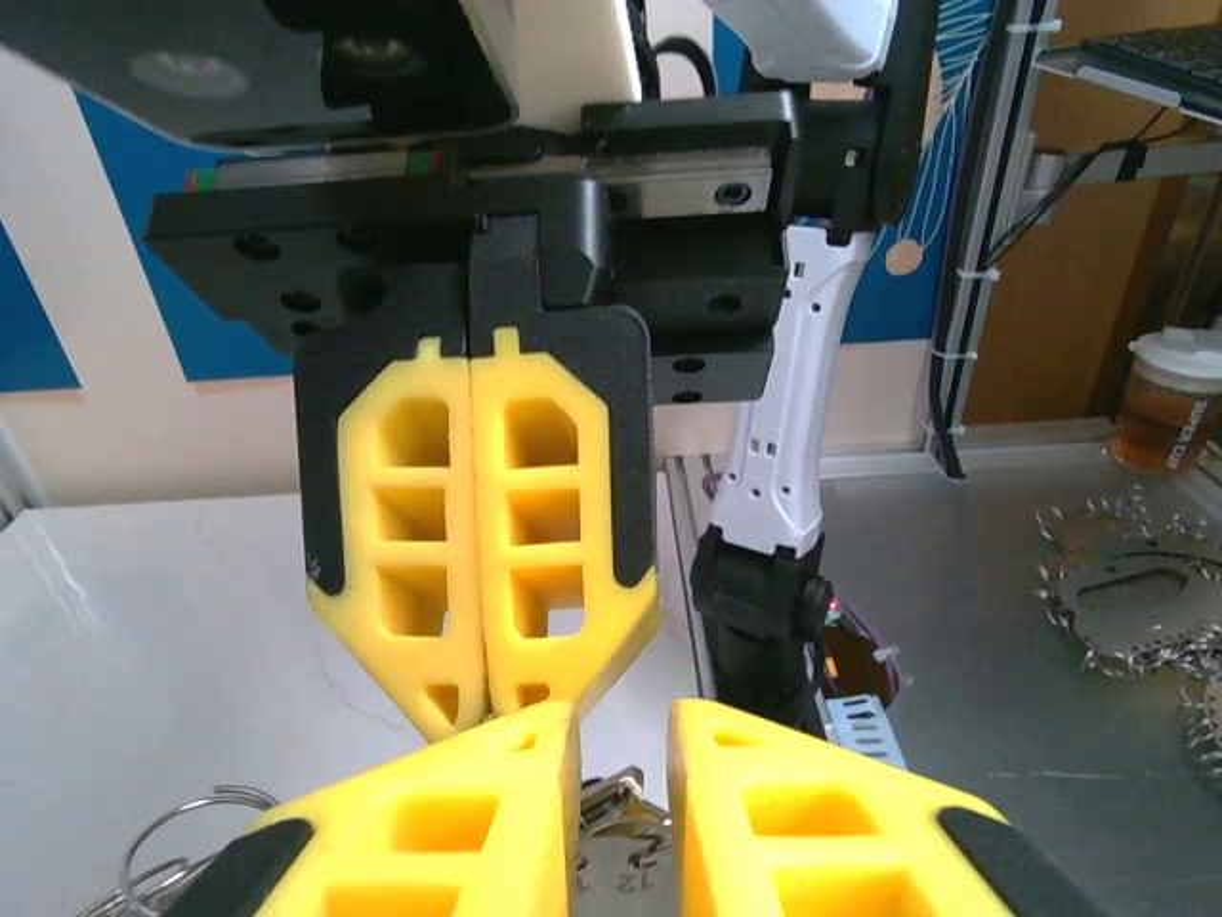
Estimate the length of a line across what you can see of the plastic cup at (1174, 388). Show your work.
True size ≈ 14.0 cm
Opposite edges: (1158, 470), (1186, 329)
Size in pixels = √((1186 - 1158)² + (470 - 329)²) = 144 px
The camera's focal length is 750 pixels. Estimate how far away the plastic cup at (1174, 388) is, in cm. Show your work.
Depth = focal length · true size / size in pixels = 750 · 14.0 / 144 = 72.9 cm
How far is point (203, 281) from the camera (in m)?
0.119
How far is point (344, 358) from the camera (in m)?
0.108
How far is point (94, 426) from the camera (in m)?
0.799
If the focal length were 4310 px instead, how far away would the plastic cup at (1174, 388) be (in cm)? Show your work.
Depth = focal length · true size / size in pixels = 4310 · 14.0 / 144 = 419.0 cm
